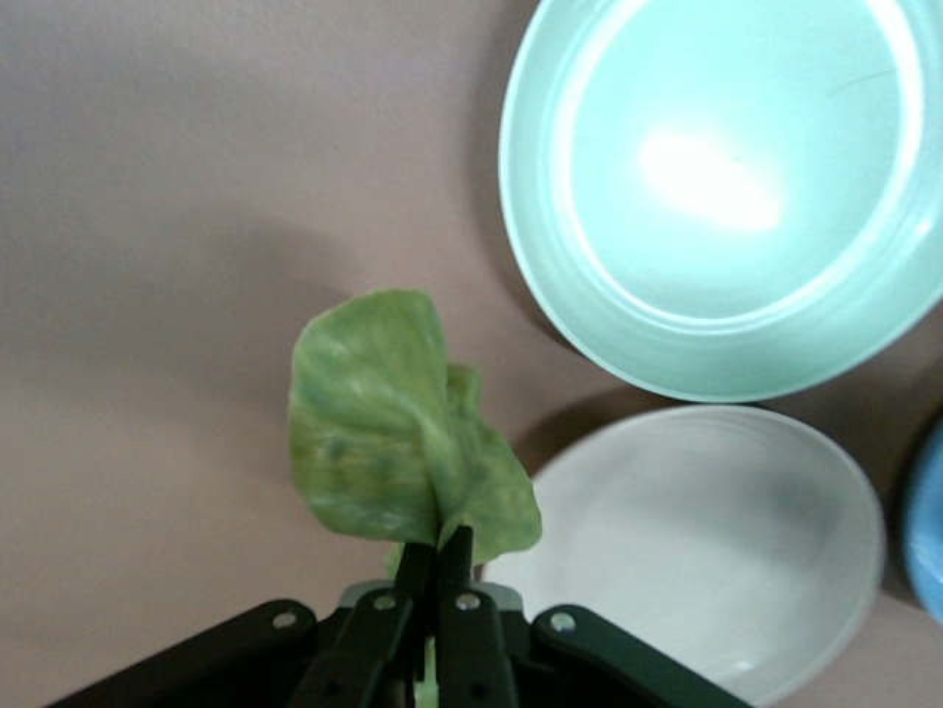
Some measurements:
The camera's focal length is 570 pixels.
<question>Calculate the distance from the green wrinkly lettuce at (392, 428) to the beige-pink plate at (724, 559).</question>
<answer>~22.9 centimetres</answer>
